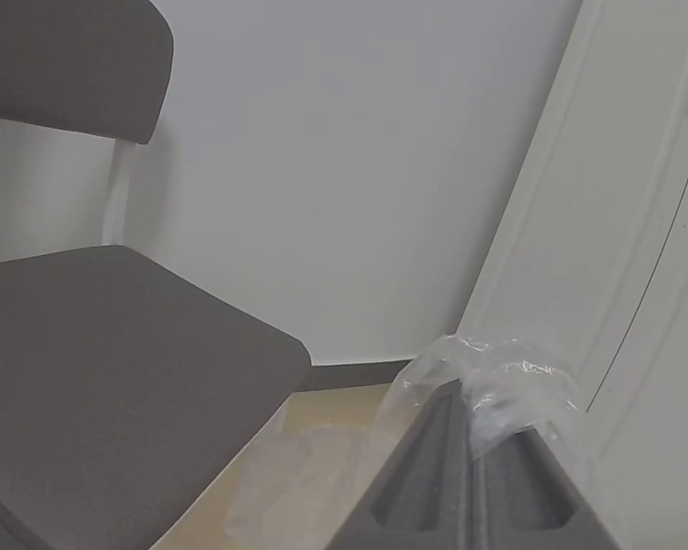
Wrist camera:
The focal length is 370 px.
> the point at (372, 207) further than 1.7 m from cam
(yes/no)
no
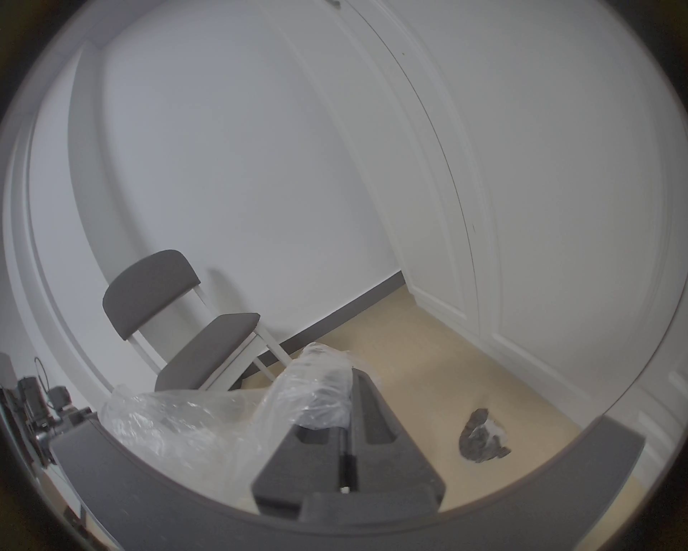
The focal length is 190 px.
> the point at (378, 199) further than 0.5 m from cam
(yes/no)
yes
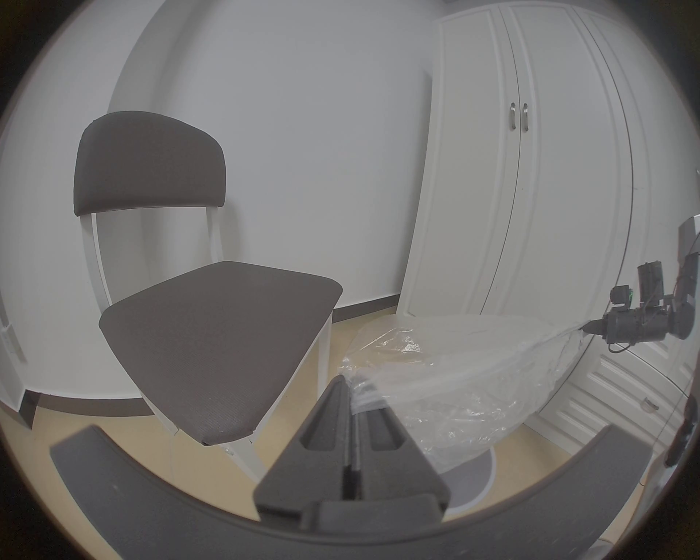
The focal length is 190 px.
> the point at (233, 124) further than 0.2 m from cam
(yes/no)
yes
